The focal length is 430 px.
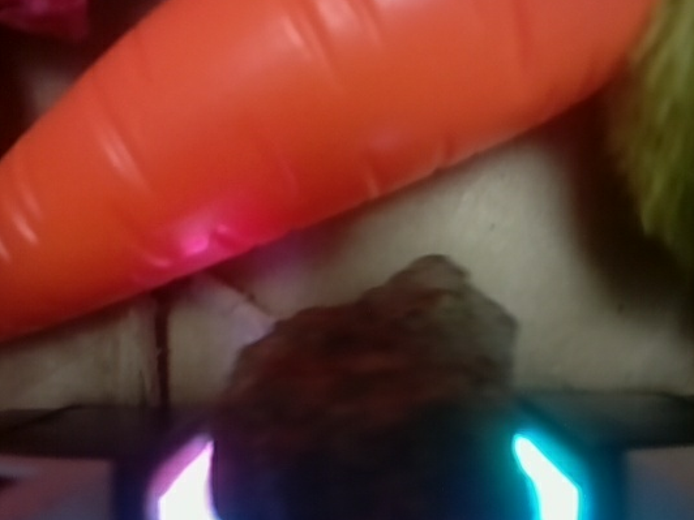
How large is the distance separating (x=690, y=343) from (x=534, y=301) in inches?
1.17

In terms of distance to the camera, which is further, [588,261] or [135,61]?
[588,261]

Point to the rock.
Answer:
[375,392]

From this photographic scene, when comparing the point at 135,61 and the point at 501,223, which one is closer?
the point at 135,61

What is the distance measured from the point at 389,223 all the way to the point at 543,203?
0.083ft

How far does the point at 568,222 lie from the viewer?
0.226ft

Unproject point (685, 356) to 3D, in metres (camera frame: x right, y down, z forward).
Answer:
(0.059, 0.016, 0.069)

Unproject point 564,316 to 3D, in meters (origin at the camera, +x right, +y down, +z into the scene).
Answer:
(0.036, 0.009, 0.069)

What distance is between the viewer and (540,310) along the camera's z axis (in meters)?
0.069

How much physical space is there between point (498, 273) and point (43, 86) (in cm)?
8.0

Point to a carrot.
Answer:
[311, 132]

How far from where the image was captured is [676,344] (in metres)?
0.069

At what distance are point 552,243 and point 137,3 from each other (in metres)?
0.077

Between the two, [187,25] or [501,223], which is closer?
[187,25]

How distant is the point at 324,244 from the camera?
0.226 feet

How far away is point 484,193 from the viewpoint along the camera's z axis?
0.069m

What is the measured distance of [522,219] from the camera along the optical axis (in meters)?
0.069

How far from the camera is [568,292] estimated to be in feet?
0.226

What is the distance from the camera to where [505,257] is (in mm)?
69
